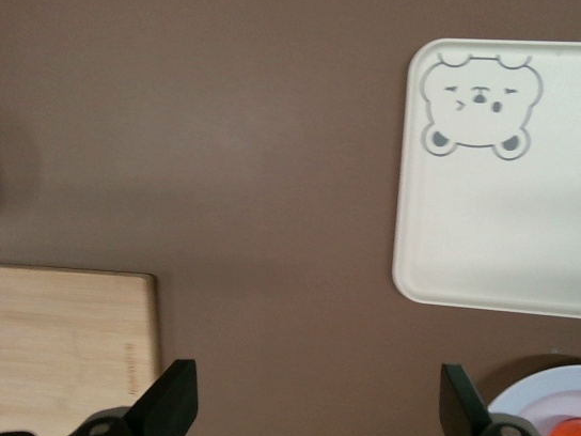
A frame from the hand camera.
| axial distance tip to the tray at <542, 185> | 10.2 in |
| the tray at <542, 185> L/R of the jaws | right |
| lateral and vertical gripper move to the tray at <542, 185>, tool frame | right 8.2 in and up 3.3 in |
